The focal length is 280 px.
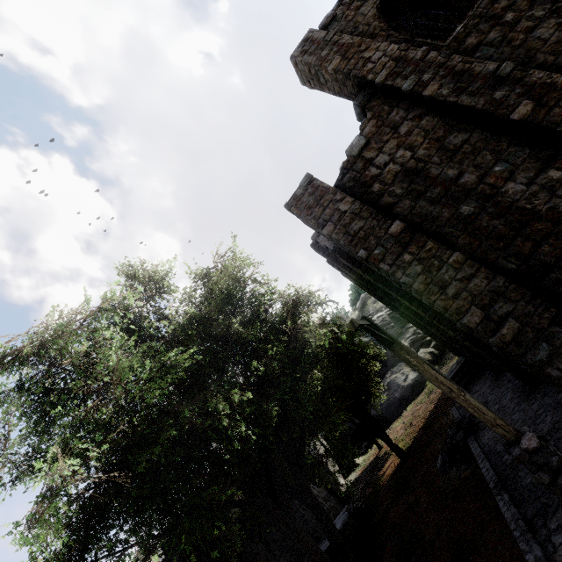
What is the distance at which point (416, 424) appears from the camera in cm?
2102

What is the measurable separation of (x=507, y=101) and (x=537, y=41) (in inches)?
79.8

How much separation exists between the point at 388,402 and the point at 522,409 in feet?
77.2

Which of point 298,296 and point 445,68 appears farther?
point 298,296

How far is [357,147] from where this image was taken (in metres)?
8.86

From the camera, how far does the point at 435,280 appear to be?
6.97 m

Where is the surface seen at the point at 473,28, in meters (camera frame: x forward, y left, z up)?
(8.12, -5.57, 7.29)

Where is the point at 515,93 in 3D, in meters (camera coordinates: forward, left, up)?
(6.96, -5.80, 4.65)

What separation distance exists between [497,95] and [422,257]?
14.8 feet

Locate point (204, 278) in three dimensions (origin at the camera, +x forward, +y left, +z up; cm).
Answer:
(989, 270, 8)

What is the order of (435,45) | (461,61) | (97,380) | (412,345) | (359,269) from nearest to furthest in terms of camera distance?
1. (97,380)
2. (461,61)
3. (435,45)
4. (359,269)
5. (412,345)

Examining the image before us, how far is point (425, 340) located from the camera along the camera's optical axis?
3425 centimetres

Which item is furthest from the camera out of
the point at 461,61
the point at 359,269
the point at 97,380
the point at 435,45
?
the point at 359,269

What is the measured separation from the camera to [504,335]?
6.13 metres

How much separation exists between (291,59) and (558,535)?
1488 cm

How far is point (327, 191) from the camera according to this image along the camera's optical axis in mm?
8781

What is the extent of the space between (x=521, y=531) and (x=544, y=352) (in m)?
3.50

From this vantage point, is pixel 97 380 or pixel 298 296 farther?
pixel 298 296

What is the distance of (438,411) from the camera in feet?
61.9

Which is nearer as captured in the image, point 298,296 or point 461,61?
point 461,61

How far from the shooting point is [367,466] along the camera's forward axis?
953 inches

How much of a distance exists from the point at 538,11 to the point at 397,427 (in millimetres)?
27684

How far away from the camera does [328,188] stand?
28.8ft
